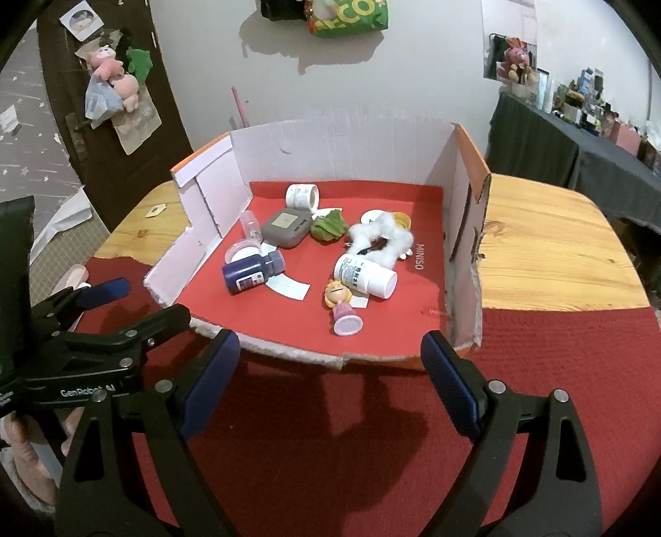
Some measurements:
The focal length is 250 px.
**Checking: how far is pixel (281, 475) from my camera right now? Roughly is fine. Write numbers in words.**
One hundred twenty-five millimetres

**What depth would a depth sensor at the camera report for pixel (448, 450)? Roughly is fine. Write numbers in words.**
One hundred twenty-one millimetres

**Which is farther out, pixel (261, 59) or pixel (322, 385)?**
Pixel (261, 59)

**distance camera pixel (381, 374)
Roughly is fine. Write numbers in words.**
One hundred sixty-nine millimetres

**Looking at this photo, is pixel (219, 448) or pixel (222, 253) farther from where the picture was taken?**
Pixel (222, 253)

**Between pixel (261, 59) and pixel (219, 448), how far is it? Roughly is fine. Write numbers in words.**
One thousand four hundred fifty-four millimetres

